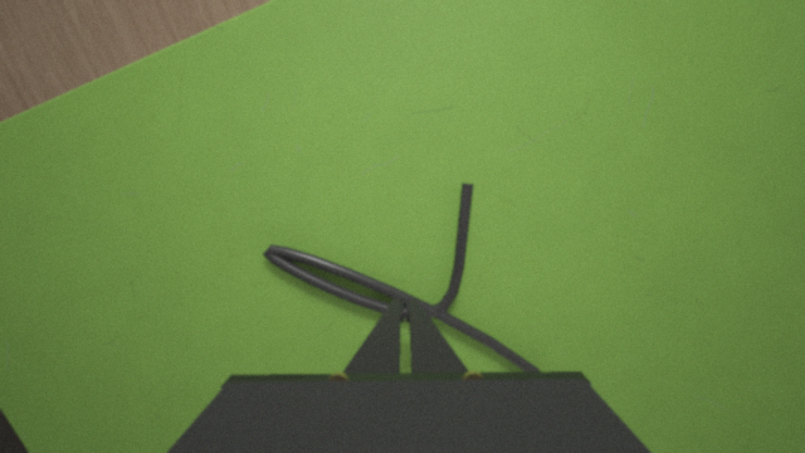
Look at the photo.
Do you need to move left to be aligned with point (360, 259)? Write 1 for yes and 0 for no. -> 1
My fingers vs point (302, 312): how far apart, left to right? -> Left 59mm
Sideways, where's point (194, 286) compared to the fingertips? -> Left 120mm
in gripper frame, up/down to point (360, 259)? -> Up 16mm
Could you estimate how far point (360, 259) is from the camera? -> 181mm
